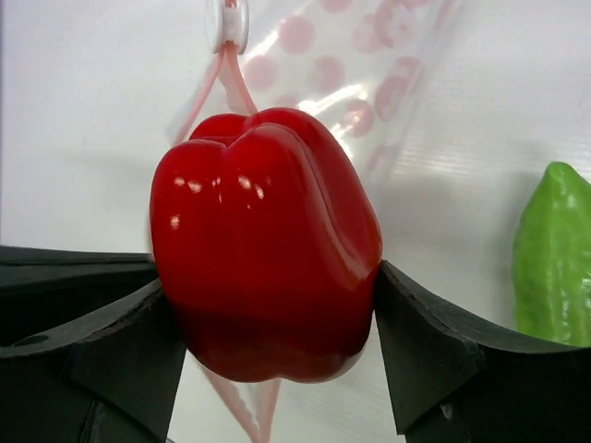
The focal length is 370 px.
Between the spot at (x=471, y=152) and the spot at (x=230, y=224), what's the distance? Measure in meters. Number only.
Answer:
0.176
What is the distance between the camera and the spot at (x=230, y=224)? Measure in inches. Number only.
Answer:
3.3
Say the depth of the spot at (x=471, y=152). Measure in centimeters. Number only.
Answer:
21.0
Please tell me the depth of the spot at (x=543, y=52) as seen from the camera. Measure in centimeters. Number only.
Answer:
18.9
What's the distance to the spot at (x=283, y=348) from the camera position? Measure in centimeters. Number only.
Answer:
10.3
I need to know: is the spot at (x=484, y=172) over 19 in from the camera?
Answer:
No.
